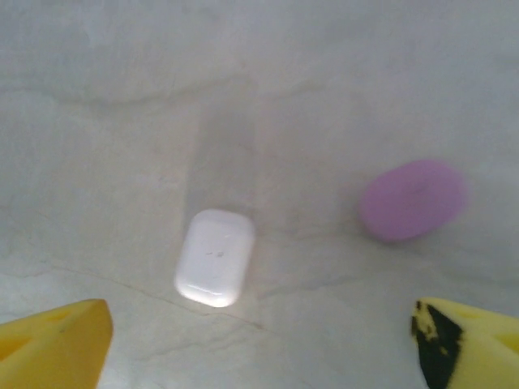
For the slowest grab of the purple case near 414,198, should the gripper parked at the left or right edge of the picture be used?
left
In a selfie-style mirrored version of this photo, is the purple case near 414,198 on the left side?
yes
